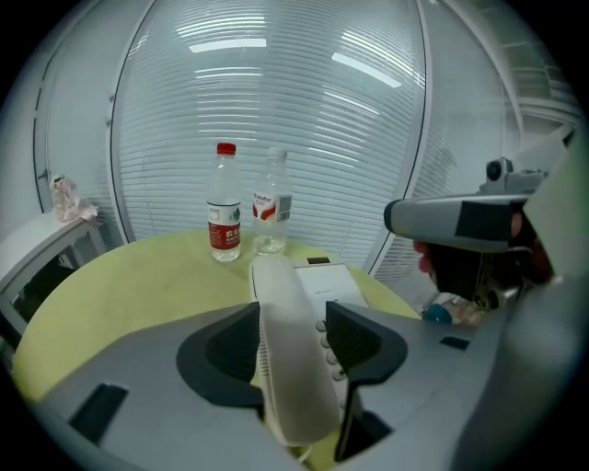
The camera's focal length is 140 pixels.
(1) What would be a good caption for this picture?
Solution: A gripper reaches toward a desk phone on a yellow-green table with plastic bottles behind it.
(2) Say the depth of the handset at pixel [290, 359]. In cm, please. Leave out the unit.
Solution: 11.2
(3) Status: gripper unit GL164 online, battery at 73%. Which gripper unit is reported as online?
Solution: The gripper unit reported as online is GL164.
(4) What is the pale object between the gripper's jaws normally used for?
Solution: Talking and listening on phone calls
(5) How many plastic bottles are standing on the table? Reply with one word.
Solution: Two
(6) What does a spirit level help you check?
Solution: Whether a surface is level or plumb
